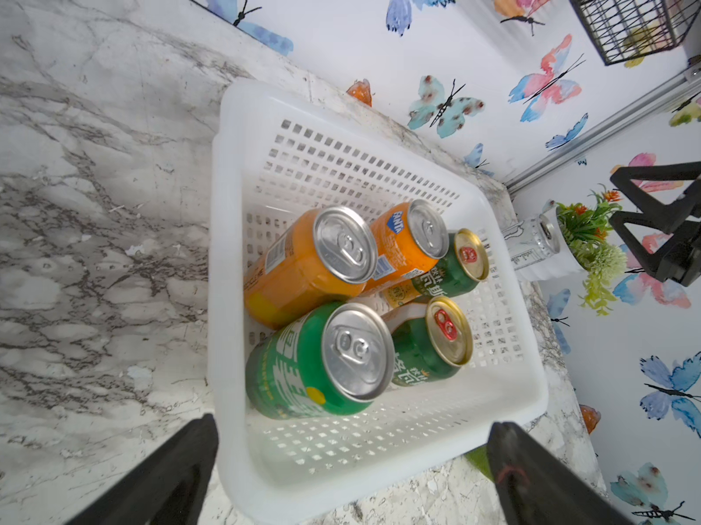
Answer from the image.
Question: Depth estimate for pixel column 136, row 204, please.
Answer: 239 millimeters.

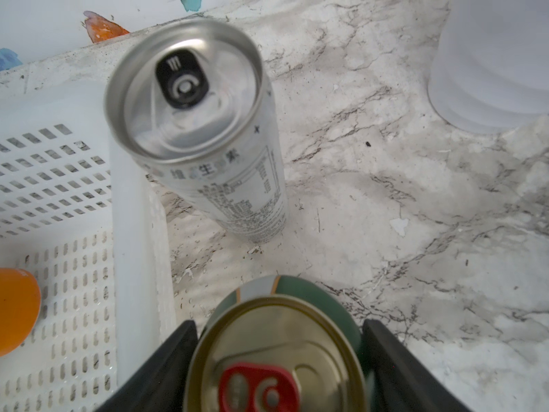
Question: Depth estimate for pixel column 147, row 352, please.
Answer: 91 millimeters.

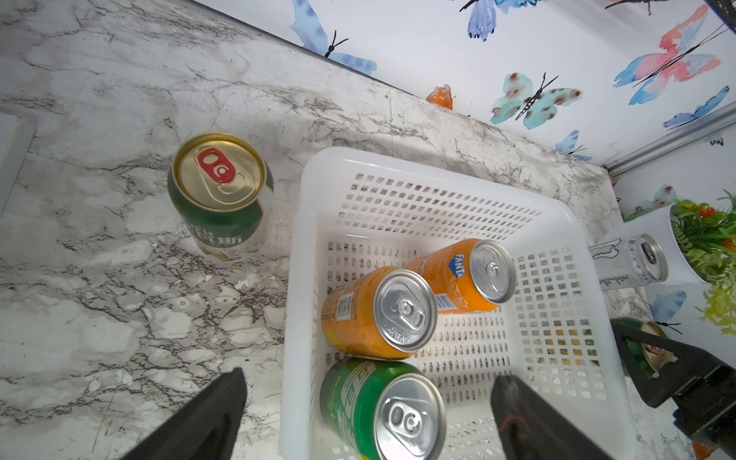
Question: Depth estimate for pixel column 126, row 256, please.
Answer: 232 millimeters.

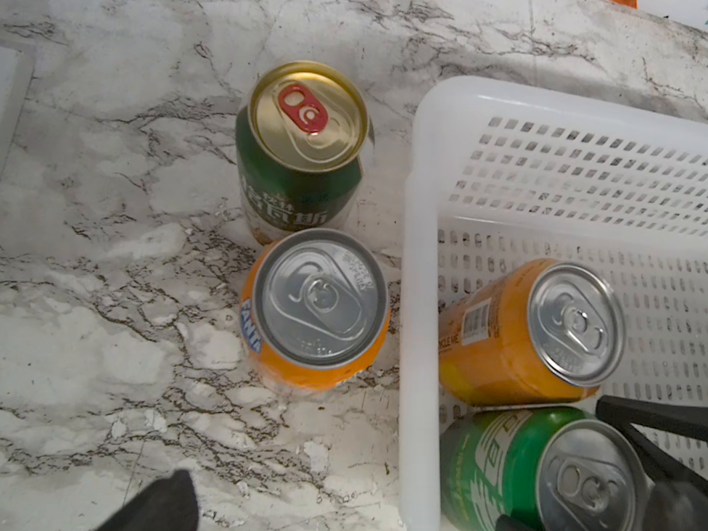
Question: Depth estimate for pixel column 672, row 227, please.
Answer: 356 millimeters.

